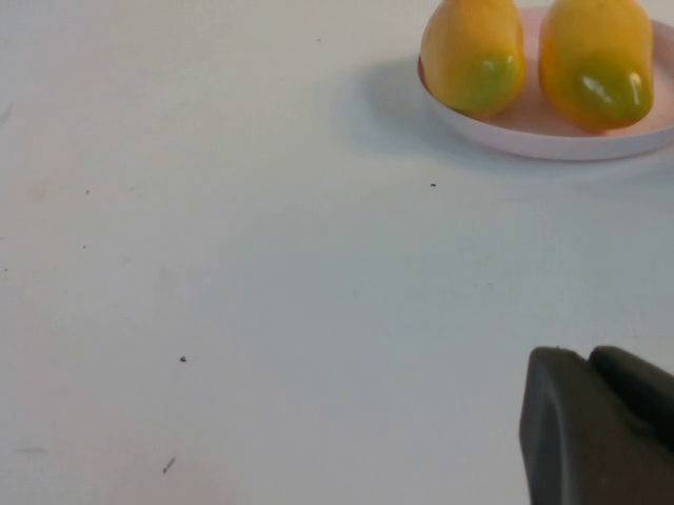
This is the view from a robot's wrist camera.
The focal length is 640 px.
[request] Estimate how far from the lens pixel <253, 176> is.
[reply] 384 millimetres
[request] Between pixel <53, 421> and pixel <336, 148>, what's closest to the camera?
[reply] pixel <53, 421>
[request] Camera distance of pixel <101, 320>?
[reply] 304 millimetres
[request] Could you check if the pink plate at <548, 138> is closer to the camera than 200 millimetres? Answer yes or no.
[reply] no
[request] From where this photo was taken, how far away is pixel <649, 206>?
[reply] 336 millimetres
[request] How far is pixel <373, 204> from me, looking through this camera?
[reply] 355 millimetres
